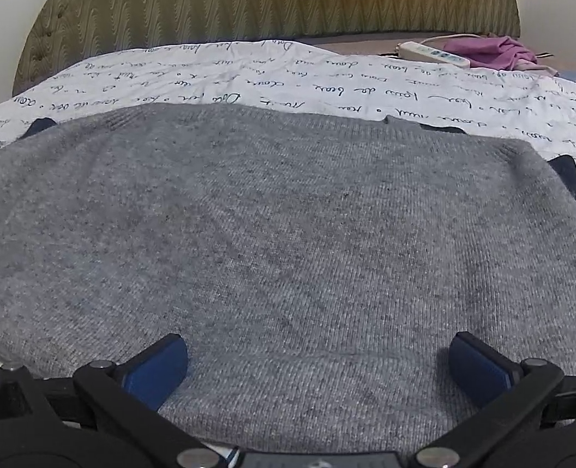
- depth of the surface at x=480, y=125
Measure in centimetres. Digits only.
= 35.0
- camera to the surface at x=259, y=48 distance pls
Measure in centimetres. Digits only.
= 60.5
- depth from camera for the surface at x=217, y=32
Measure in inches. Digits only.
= 36.9
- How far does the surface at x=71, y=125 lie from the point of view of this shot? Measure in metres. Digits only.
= 0.298
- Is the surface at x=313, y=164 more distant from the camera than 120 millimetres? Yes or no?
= Yes
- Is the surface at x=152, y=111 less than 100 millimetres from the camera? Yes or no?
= No
